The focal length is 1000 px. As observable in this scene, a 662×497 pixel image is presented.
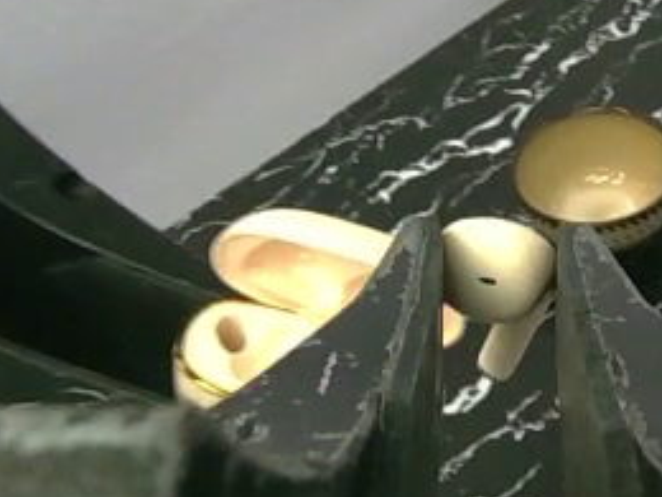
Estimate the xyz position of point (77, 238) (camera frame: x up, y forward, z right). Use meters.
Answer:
(0.003, 0.227, -0.053)

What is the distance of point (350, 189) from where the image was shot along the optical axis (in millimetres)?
765

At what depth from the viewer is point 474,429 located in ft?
1.94

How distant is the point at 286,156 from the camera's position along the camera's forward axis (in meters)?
0.81

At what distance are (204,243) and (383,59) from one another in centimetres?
23.0

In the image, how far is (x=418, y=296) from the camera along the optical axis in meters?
0.12

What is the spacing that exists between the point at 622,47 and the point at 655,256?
23.4cm

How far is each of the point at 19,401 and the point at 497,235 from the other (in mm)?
106

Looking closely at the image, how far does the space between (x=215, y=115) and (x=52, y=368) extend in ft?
2.05

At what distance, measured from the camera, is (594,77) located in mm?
776

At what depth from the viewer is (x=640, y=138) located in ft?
2.10

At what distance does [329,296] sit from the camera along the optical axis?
0.695 ft

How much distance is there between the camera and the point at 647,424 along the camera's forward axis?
0.07 metres

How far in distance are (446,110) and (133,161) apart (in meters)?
0.24

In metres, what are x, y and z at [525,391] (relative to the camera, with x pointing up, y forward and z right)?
(-0.084, 0.598, 0.116)

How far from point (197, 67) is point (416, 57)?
19.8 cm

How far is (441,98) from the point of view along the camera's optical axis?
81.0 centimetres

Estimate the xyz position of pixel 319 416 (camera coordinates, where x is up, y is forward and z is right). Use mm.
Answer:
(-13, 83, -1)
